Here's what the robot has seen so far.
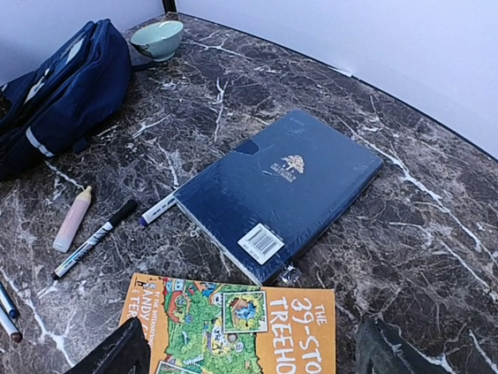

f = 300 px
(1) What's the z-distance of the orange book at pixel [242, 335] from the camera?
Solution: 24.0 centimeters
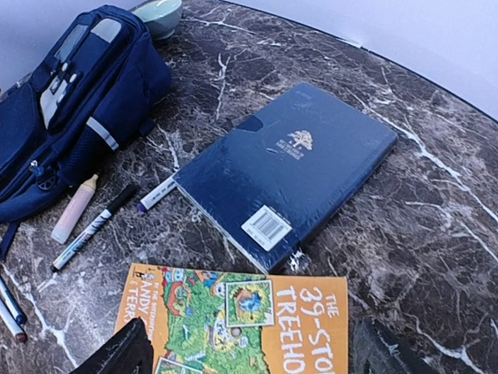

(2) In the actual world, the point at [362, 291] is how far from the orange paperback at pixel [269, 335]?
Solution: 9.4 centimeters
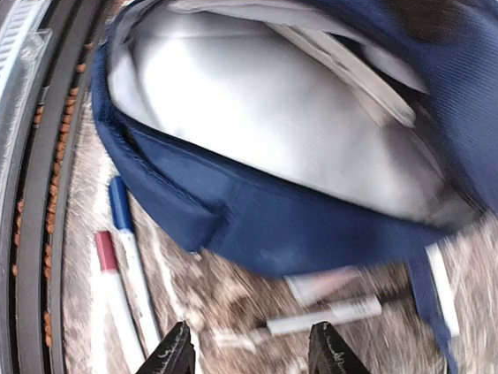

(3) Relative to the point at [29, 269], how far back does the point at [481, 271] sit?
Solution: 7.6 centimeters
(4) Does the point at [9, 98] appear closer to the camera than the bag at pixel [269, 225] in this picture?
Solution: no
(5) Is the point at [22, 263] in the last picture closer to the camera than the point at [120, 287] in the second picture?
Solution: yes
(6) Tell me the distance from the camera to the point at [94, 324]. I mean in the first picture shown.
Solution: 27.0 centimeters
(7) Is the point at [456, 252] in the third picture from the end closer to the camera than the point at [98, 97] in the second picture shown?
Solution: yes
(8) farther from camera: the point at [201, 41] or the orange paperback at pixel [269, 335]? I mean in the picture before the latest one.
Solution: the point at [201, 41]
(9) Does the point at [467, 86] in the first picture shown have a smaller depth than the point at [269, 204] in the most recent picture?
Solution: no
